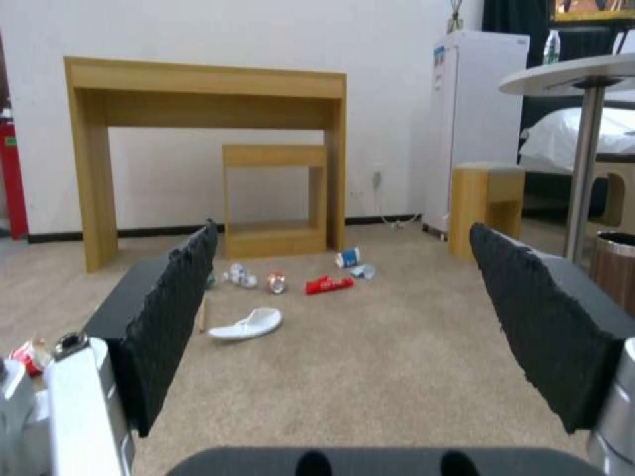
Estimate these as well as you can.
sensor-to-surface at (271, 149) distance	6 feet.
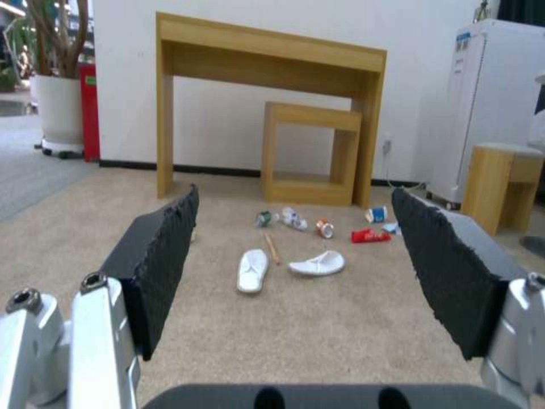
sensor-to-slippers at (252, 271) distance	3 feet.
